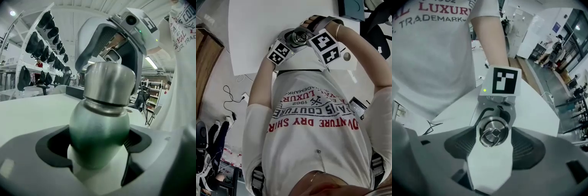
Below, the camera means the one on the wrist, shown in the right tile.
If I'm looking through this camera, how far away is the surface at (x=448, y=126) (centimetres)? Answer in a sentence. The range from the camera to the surface at (x=448, y=126) is 19.7 centimetres.
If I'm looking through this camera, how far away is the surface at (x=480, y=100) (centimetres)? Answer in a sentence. The range from the camera to the surface at (x=480, y=100) is 14.4 centimetres.
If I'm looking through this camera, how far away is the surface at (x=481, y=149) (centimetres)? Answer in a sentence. The range from the camera to the surface at (x=481, y=149) is 17.4 centimetres.
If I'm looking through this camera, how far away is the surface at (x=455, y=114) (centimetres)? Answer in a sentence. The range from the camera to the surface at (x=455, y=114) is 22.3 centimetres.
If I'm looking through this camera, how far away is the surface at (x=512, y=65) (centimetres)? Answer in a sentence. The range from the camera to the surface at (x=512, y=65) is 167.1 centimetres.
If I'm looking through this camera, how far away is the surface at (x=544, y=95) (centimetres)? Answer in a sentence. The range from the camera to the surface at (x=544, y=95) is 103.6 centimetres.
